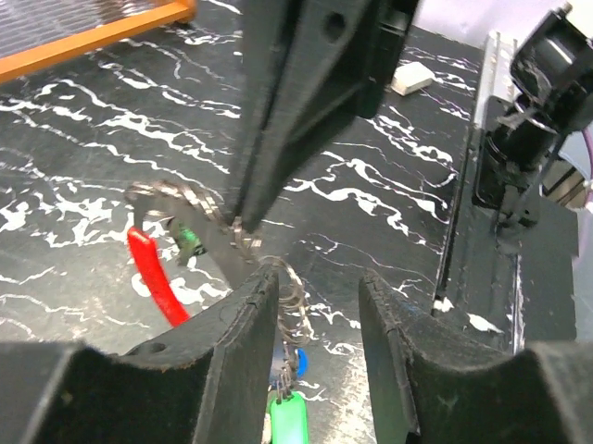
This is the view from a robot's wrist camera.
Of the surface at (250, 344) and the surface at (369, 143), which one is farther from the camera? Tell me briefly.
The surface at (369, 143) is more distant.
Depth to the surface at (450, 346), please. Tell me briefly.
Depth: 7.2 cm.
Work out how far the surface at (369, 143) is from the surface at (155, 149). Tell me briefly.
~21.0 cm
From the camera's point of view, which is nearer: the surface at (566, 339) or the surface at (545, 107)? Tell me briefly.
The surface at (566, 339) is closer.
What depth would a depth sensor at the camera report for the surface at (460, 348)? Tell me briefly.
I'd estimate 7.0 cm.
Kindly provide the distance between the surface at (460, 348) and the surface at (566, 339). Tell me briefly.
Roughly 32.3 cm.
How far is the surface at (250, 344) to the surface at (545, 107)? Tell me briefly.
Around 39.2 cm.
